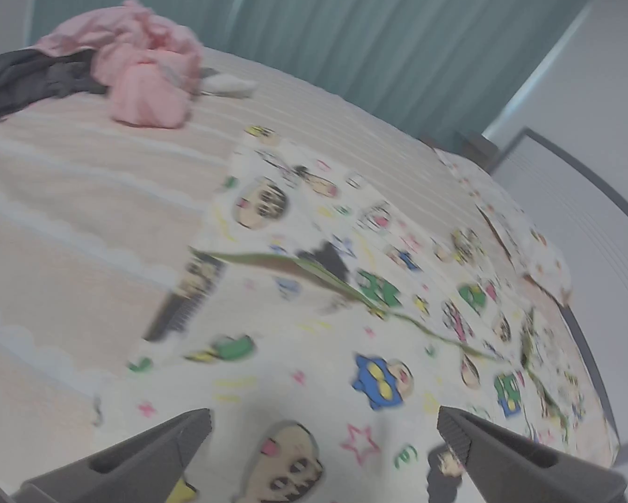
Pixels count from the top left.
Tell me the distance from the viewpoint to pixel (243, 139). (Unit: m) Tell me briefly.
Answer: Close to 0.277 m.
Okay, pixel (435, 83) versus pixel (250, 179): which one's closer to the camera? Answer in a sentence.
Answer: That's pixel (250, 179).
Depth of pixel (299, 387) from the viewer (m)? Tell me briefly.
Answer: 0.112 m, roughly.
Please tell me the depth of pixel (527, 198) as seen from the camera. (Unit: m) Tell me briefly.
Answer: 0.890 m, roughly.
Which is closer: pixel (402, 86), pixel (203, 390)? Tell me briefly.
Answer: Pixel (203, 390), by the look of it.
